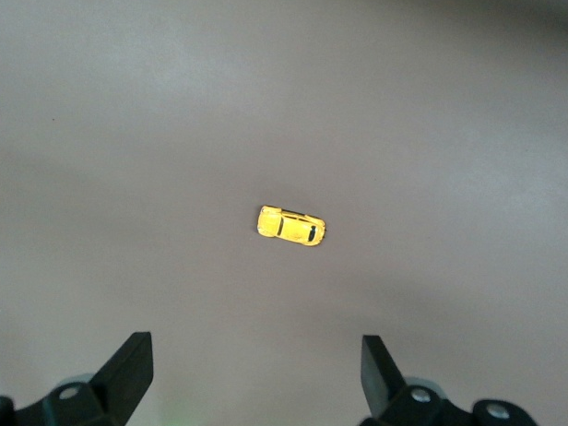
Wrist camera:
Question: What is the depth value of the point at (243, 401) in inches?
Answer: 25.0 inches.

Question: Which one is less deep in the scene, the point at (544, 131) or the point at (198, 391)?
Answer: The point at (544, 131).

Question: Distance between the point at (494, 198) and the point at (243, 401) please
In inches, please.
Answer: 21.6 inches.

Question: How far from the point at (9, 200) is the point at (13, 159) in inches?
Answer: 2.8 inches.

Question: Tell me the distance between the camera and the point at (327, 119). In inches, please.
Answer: 21.8 inches.

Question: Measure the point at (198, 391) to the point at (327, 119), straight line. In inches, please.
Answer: 20.6 inches.

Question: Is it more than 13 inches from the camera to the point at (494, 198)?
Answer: Yes.

